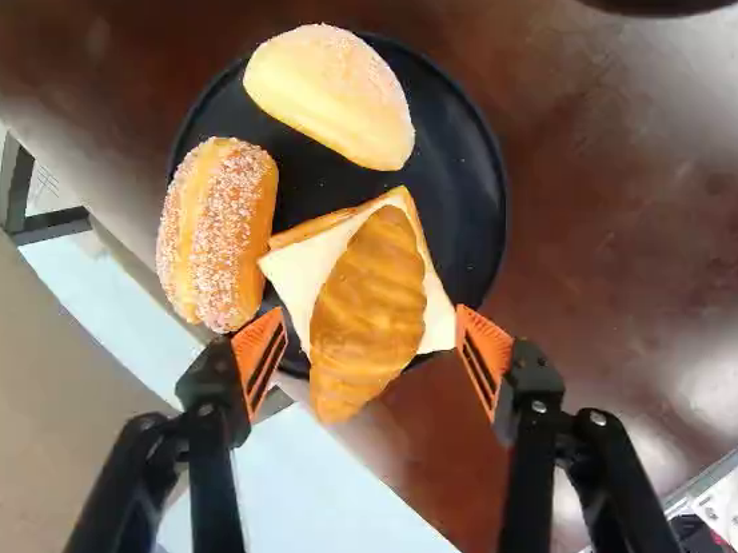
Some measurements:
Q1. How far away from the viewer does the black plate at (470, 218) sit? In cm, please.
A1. 23 centimeters

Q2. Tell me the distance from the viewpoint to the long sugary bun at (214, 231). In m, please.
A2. 0.19 meters

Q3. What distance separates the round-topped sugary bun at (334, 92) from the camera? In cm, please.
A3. 18 centimeters

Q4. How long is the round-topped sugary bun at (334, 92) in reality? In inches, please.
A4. 4 inches

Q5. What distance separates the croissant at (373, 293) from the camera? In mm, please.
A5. 172 millimeters

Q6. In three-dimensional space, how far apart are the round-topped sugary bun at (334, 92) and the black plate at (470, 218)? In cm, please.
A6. 12 centimeters

